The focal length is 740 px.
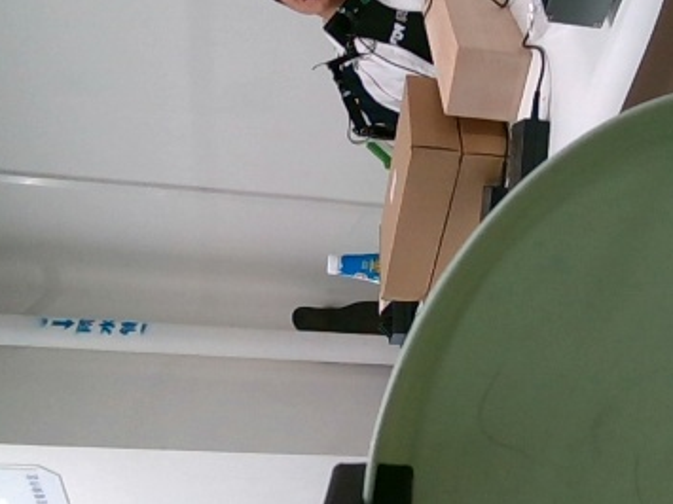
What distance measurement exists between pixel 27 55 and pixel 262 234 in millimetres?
975

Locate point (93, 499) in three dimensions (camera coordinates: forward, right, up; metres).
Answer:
(2.801, -0.875, -0.900)

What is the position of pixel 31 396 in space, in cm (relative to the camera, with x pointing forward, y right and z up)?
(269.9, -105.7, -50.5)

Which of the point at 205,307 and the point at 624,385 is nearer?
the point at 624,385

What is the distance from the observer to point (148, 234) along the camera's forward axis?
9.173ft

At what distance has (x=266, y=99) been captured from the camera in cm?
243.1

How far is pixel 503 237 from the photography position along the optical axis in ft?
0.49

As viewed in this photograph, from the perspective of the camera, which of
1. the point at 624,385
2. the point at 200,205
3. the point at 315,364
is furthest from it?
the point at 315,364

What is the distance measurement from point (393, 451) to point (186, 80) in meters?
2.37

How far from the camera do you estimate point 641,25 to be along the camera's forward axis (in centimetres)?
54.7

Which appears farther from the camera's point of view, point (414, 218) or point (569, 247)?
point (414, 218)

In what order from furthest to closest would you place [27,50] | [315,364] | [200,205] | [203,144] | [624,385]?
[315,364]
[200,205]
[203,144]
[27,50]
[624,385]

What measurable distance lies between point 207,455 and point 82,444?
16.44 inches

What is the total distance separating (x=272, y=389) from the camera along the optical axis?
2913 mm

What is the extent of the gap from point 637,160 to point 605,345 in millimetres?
44

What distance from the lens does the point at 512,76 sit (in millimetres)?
860

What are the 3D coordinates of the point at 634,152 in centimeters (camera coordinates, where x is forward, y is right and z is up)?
(15.2, 6.4, 2.1)

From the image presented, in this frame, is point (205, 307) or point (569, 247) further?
point (205, 307)

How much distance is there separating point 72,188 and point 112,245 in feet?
0.89

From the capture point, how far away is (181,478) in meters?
2.75

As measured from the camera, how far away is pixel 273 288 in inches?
117.20

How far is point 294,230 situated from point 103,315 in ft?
2.87

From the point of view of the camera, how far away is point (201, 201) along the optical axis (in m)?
2.70
